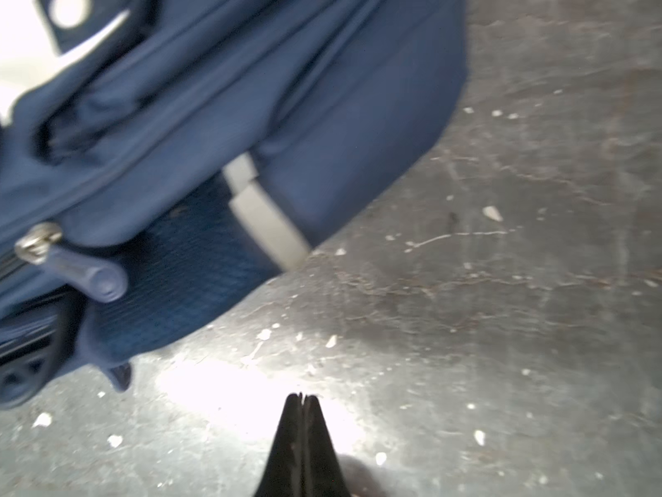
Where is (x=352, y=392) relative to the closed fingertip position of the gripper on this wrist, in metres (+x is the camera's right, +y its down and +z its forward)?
(0.021, 0.022, 0.058)

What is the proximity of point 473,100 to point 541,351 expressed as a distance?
0.122m

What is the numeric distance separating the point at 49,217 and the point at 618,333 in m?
0.245

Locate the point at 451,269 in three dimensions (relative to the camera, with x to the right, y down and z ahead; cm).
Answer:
(6.1, 1.0, 15.0)

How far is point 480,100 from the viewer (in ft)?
0.490

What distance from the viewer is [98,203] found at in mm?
87

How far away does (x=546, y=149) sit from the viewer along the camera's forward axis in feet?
0.486

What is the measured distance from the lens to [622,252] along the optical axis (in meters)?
0.147

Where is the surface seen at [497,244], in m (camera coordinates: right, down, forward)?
(0.083, -0.002, 0.149)

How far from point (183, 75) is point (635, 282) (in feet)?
0.688

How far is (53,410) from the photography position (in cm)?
15.9

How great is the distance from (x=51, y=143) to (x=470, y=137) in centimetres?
17.7

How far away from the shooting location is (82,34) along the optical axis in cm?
8.0

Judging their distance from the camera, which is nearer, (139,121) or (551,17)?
(139,121)

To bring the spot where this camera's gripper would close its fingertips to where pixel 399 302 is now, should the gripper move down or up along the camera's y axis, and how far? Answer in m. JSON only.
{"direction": "up", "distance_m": 0.024}

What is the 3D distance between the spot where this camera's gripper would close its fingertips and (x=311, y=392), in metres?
0.063

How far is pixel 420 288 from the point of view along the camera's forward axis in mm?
150

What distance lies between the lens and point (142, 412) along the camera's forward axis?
15.6cm

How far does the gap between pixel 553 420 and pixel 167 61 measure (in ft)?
0.710

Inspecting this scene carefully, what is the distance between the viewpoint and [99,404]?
0.157 meters

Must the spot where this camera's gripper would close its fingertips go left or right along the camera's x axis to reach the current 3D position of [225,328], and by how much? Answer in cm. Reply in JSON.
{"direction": "left", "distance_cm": 5.0}

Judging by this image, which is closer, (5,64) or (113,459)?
(5,64)

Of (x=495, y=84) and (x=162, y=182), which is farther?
(x=495, y=84)

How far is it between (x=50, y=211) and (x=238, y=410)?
0.127 m

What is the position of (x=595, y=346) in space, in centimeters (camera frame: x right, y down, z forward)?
(12.6, 4.4, 14.7)
